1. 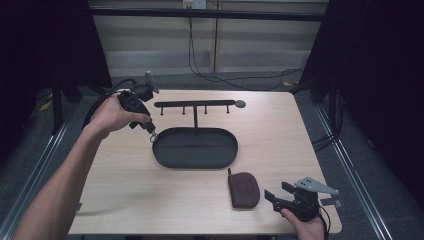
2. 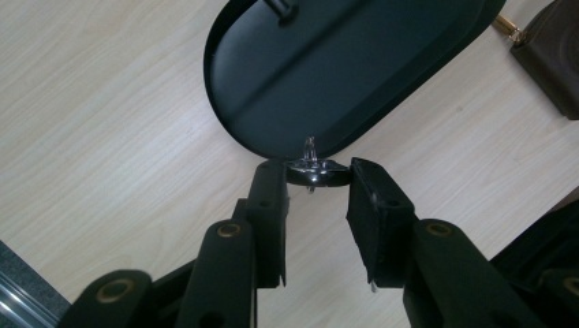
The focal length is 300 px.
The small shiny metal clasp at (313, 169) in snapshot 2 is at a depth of 10.5 cm.
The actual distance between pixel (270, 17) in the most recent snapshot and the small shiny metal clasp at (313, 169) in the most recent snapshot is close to 20.5 cm.
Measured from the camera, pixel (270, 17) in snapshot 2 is 26.1 cm away.
